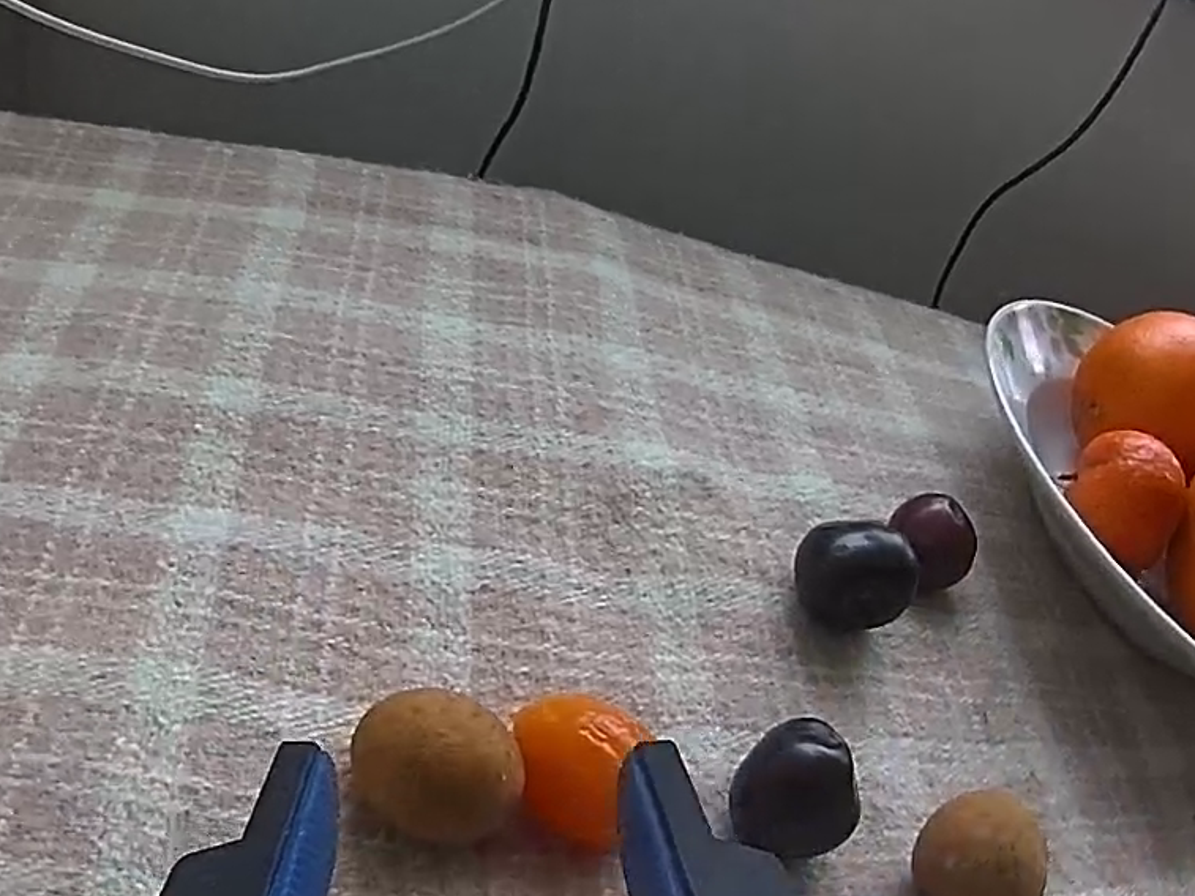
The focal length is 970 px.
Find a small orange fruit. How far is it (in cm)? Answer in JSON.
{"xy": [572, 742], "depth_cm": 15.2}
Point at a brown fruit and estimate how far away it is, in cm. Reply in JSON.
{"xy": [431, 756], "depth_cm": 14.2}
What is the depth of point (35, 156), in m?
0.251
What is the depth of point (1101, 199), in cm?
43.4
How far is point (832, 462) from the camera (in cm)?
25.0
